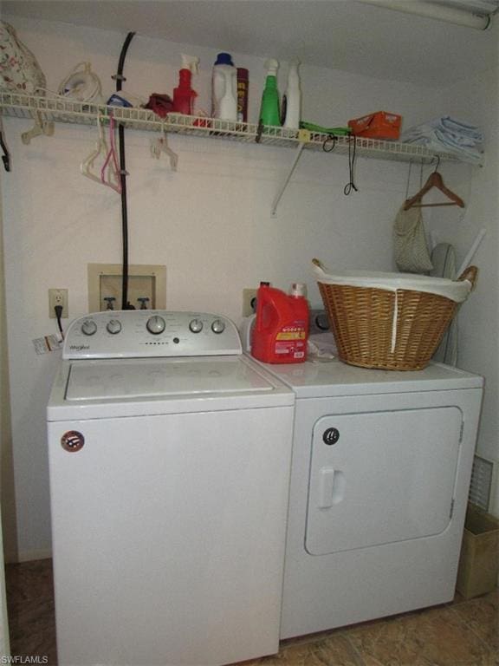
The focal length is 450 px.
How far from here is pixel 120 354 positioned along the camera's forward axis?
163cm

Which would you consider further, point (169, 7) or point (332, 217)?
point (332, 217)

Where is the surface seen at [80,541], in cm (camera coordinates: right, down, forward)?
(-45, 55, 119)

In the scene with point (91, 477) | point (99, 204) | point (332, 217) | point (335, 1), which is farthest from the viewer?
point (332, 217)

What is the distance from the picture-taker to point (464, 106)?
2020mm

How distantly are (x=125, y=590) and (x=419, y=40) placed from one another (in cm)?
217

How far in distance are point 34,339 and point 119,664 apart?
116cm

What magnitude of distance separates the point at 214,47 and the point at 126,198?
72 cm

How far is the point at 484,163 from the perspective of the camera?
6.25 feet

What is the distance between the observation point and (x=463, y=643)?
1592 mm

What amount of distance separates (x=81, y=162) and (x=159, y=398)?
1078 millimetres

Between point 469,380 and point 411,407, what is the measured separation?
257mm

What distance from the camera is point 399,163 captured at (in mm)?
2178

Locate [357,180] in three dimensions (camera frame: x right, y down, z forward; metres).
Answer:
(0.51, -0.72, 2.13)

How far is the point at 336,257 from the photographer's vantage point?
2172mm

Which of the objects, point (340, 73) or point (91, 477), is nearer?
point (91, 477)

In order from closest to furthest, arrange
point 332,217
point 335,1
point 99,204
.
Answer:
point 335,1
point 99,204
point 332,217

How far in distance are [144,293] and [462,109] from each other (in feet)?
5.43

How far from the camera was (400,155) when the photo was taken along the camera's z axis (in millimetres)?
1996

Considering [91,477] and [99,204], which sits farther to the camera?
[99,204]

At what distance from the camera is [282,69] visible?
1.95 metres

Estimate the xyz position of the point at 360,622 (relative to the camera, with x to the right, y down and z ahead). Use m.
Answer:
(0.41, 1.05, 1.63)

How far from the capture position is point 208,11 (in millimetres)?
1586
